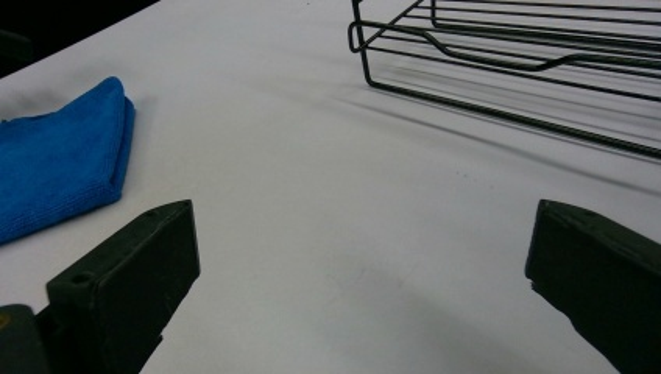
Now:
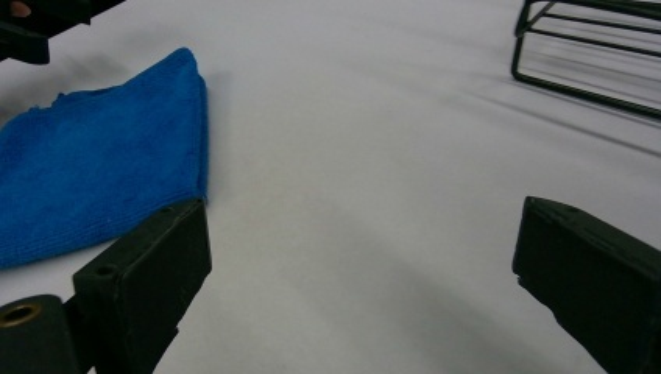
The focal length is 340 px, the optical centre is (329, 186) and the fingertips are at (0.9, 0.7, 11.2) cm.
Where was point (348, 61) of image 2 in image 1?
[250, 80]
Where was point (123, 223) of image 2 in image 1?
[45, 214]
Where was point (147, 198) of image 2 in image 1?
[66, 193]
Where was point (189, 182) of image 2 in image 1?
[102, 178]
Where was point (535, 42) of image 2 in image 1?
[388, 58]
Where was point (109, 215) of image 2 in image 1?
[33, 209]
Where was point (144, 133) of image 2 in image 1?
[73, 146]
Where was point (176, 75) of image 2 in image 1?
[105, 99]
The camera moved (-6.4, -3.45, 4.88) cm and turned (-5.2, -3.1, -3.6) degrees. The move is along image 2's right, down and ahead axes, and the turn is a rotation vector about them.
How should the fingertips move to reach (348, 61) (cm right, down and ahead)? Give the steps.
Same point in image 1: (250, 80)
Lens distortion: small
Corrected for the turn = (250, 80) rotated by (5.2, 3.1, 3.6) degrees = (275, 42)
Shift in x = 275 - 348 = -73 px
Pixels from centre = 275 - 329 = -54 px
Depth = (focal length * move right - pixels from centre * move ahead) / shift = (340 * (-6.4) - (-54) * 4.88) / (-73) = (-2176 - (-263.52)) / (-73) = -1912.48 / (-73) = 26.2 cm
Right of the camera = (x - centre x) * depth / focal length = (348 - 329) * 26.2 / 340 = 1.5 cm
Down from the camera = (y - centre y) * depth / focal length = (61 - 186) * 26.2 / 340 = -9.6 cm
From the fingertips = (right, down, depth) - fingertips = (1.5, -9.6, 26.2) - (0.9, 0.7, 11.2) = (0.6, -10.3, 15.0) cm
Would closing now pinch that exact spot? no
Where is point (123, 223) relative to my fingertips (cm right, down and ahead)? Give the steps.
Same point in image 1: (45, 214)
Lens distortion: small
Corrected for the turn = (45, 214) rotated by (5.2, 3.1, 3.6) degrees = (75, 166)
Shift in y = 166 - 223 = -57 px
Pixels from centre = 166 - 186 = -20 px
Depth = (focal length * move down - pixels from centre * move ahead) / shift = (340 * (-3.45) - (-20) * 4.88) / (-57) = (-1173 - (-97.6)) / (-57) = -1075.4 / (-57) = 18.9 cm
Right of the camera = (x - centre x) * depth / focal length = (123 - 329) * 18.9 / 340 = -11.5 cm
Down from the camera = (y - centre y) * depth / focal length = (223 - 186) * 18.9 / 340 = 2.1 cm
From the fingertips = (right, down, depth) - fingertips = (-11.5, 2.1, 18.9) - (0.9, 0.7, 11.2) = (-12.4, 1.4, 7.7) cm
Would closing now pinch that exact spot? no
